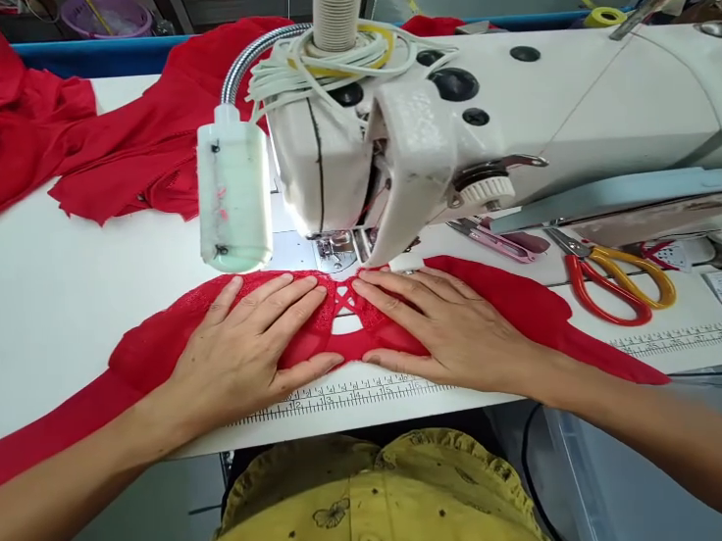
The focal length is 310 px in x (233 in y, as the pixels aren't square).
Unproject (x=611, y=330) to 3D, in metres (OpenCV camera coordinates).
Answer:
(0.236, 0.074, 0.326)

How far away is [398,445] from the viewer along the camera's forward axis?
0.379 meters

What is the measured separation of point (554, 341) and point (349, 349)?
18.8 centimetres

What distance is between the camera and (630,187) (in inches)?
4.73

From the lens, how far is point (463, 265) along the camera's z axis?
309 mm

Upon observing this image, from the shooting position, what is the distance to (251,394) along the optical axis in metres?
0.227

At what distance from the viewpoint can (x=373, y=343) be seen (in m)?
0.282

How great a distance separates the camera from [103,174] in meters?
0.256

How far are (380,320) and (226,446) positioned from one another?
0.177 m

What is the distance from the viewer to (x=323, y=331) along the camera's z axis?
279 mm

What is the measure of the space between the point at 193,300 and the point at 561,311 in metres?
0.330

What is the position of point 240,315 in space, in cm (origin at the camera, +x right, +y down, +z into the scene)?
(-9.9, 4.9, 24.7)

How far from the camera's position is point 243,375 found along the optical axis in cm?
22.6

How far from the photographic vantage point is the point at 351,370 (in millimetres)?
274

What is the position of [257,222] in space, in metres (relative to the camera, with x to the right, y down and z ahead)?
(-0.040, -0.025, 0.114)

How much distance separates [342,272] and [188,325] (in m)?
0.149
